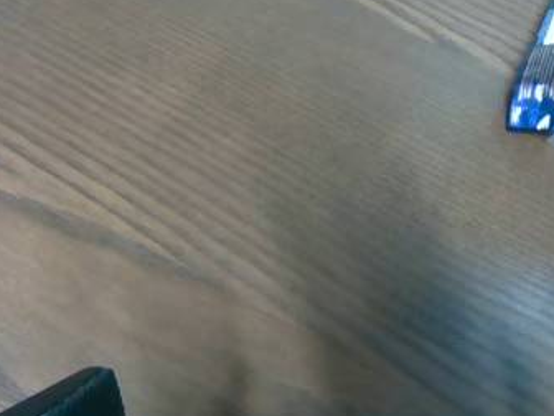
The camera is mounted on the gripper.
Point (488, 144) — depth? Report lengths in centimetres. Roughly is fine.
around 25 centimetres
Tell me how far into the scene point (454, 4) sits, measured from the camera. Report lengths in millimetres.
around 309 millimetres
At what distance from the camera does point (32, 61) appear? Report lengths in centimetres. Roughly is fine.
around 26 centimetres
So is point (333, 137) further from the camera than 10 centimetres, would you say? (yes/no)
yes
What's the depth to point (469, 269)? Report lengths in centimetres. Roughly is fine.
around 22 centimetres
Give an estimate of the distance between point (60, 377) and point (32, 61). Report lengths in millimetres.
around 148 millimetres
